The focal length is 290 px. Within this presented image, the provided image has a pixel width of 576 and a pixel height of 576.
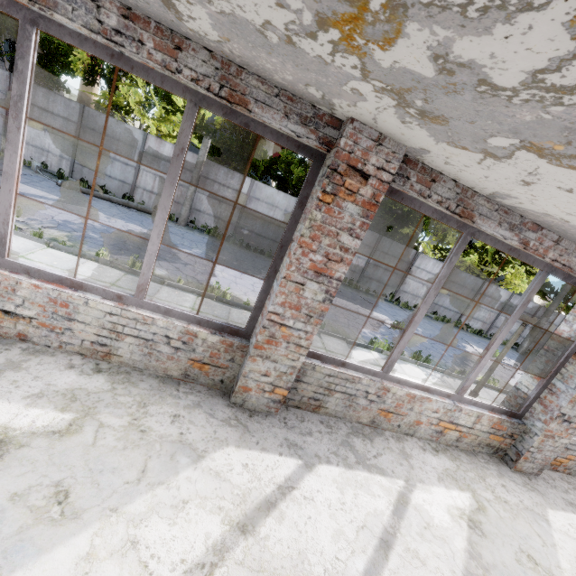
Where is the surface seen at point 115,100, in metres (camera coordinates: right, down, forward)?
(-11.05, -11.98, 18.47)

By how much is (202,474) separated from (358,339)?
871cm

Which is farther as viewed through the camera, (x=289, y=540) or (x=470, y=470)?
(x=470, y=470)

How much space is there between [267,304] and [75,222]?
10176 millimetres

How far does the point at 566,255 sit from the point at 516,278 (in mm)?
30760

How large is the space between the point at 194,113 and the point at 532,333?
26.3 m

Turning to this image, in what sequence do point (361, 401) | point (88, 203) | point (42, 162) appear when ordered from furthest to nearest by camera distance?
point (42, 162) > point (88, 203) > point (361, 401)

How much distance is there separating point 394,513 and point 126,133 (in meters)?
18.4

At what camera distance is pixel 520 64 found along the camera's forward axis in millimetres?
1150

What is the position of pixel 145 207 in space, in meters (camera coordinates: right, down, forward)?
(-7.35, -4.18, 14.95)

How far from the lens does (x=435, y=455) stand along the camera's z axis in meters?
4.03

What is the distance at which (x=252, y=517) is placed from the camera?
7.63 ft

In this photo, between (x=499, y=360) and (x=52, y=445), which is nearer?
(x=52, y=445)

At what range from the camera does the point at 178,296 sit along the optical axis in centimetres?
800

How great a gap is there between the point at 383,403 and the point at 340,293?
12.3 m

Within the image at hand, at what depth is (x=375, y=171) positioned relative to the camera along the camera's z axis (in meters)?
2.66

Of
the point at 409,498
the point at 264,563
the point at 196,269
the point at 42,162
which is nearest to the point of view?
the point at 264,563

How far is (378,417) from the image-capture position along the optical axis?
4.00 metres

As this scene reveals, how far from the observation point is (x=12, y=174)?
2.58 m

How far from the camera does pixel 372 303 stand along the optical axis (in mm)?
16749

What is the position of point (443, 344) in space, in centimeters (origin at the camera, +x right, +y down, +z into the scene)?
(800, 290, 1483)

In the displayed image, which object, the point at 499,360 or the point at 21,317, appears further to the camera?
the point at 499,360

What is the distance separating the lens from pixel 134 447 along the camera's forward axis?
8.09ft
